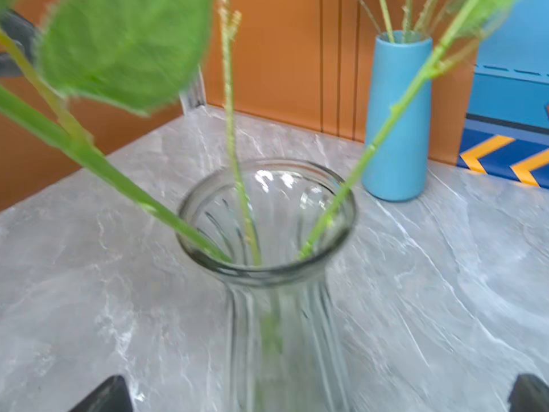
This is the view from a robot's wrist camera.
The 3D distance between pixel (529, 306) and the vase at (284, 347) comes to 12.6 in.
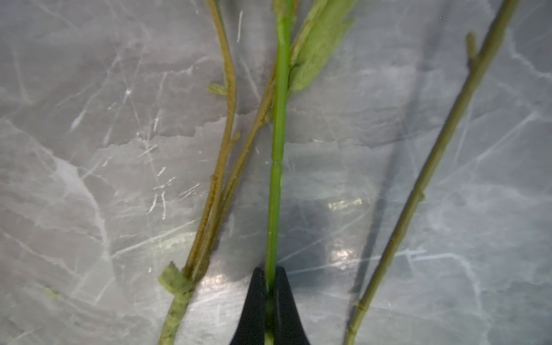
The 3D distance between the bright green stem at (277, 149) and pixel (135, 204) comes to 2.9 in.
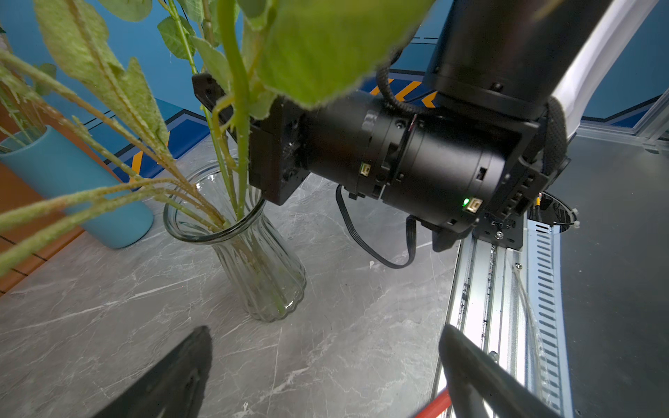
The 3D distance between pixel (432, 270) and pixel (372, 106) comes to 12.7 in.
